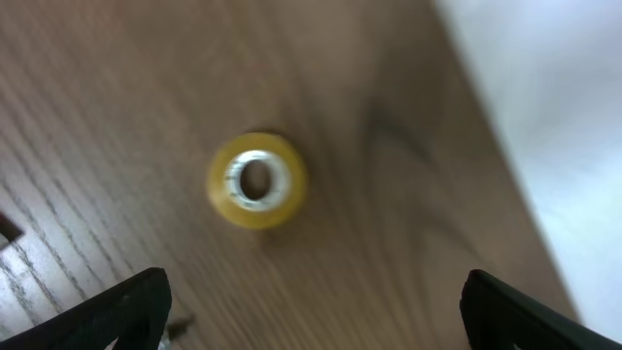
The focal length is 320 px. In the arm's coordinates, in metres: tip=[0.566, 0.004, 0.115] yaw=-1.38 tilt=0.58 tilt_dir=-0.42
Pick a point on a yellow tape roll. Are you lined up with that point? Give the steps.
Yellow tape roll: at (258, 214)
Spot straight below the gripper: (252, 233)
Gap right in the image ≈ 0.002 m
Gap up in the image ≈ 0.011 m
Image right, in the arm's axes = (cos(yaw), sin(yaw)) = (cos(-1.38), sin(-1.38)) = (0.190, -0.982)
Image up, in the arm's axes = (-sin(yaw), cos(yaw)) = (0.982, 0.190)
Move = gap right × image right + gap up × image up = 0.002 × (0.190, -0.982) + 0.011 × (0.982, 0.190) = (0.011, 0.000) m
New position = tip + move = (0.566, 0.004) + (0.011, 0.000) = (0.577, 0.004) m
Length of the move = √(0.011² + 0.000²) = 0.011 m
Lined up (within 0.02 m)? 0.011 < 0.02, so yes
